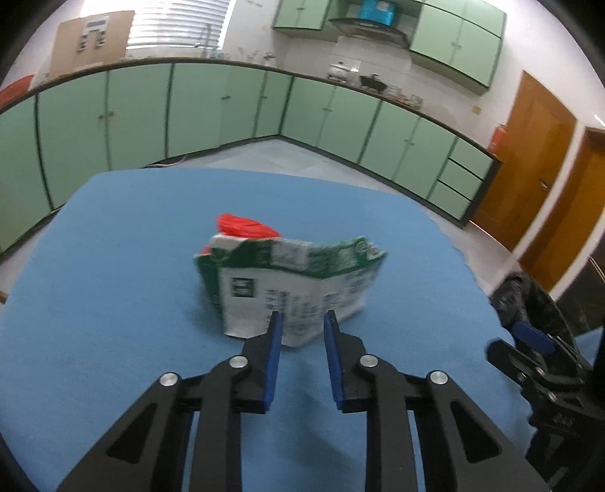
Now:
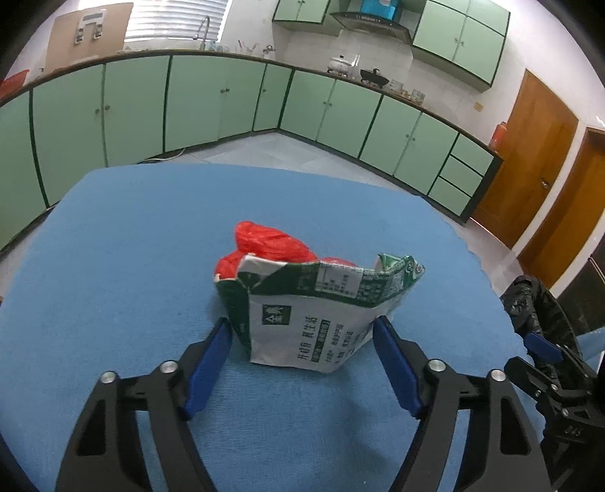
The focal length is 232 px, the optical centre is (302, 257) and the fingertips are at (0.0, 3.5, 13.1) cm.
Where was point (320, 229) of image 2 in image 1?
[310, 226]
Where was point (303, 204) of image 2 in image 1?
[296, 205]
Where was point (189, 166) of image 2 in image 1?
[189, 170]
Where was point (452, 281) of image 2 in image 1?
[434, 275]
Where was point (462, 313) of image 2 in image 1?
[443, 305]
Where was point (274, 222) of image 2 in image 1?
[259, 218]
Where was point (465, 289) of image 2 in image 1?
[448, 283]
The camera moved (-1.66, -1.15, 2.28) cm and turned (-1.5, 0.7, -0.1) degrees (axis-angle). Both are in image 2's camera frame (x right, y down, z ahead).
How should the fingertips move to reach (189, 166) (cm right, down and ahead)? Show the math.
Match in image 1: (189, 170)
Lens distortion: too large to triangulate
Depth: about 26.4 cm
Right of the camera: about -15.0 cm
Down from the camera: about -12.0 cm
Offset = (right, down, depth) - fingertips = (-15.0, -12.0, 26.4) - (0.0, 3.5, 13.1) = (-15.0, -15.5, 13.3) cm
Would closing now pinch that exact spot? no
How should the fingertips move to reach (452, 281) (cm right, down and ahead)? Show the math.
Match in image 1: (434, 275)
Lens distortion: too large to triangulate
Depth: about 22.8 cm
Right of the camera: about 17.4 cm
Down from the camera: about 2.9 cm
Offset = (right, down, depth) - fingertips = (17.4, 2.9, 22.8) - (0.0, 3.5, 13.1) = (17.4, -0.6, 9.7) cm
Would closing now pinch that exact spot? no
